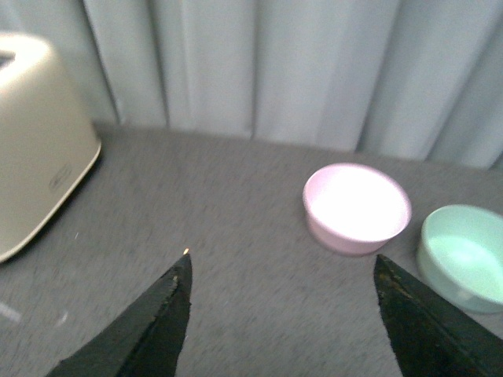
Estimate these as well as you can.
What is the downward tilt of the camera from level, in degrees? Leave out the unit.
44
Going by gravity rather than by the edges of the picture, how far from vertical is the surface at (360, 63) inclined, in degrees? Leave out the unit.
4
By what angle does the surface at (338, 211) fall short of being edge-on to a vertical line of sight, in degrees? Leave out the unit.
83
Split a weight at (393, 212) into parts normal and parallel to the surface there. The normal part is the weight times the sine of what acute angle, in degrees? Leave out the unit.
31
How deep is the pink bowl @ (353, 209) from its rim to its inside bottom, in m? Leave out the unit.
0.045
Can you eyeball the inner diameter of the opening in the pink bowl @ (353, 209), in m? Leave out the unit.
0.113
